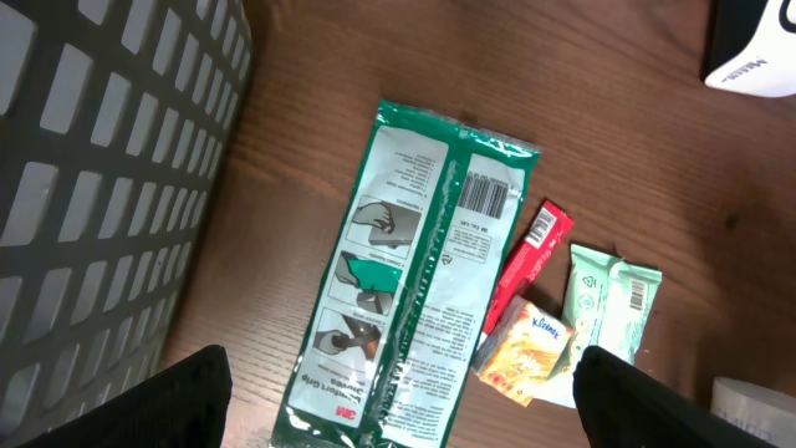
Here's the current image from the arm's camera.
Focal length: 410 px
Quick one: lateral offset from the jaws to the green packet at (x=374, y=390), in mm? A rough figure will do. 20 left
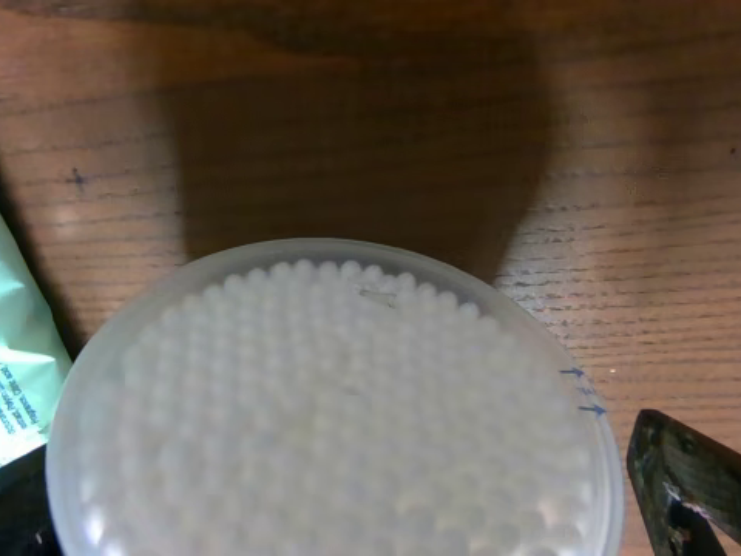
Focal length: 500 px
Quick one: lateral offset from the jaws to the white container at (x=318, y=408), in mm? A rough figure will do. 7 left
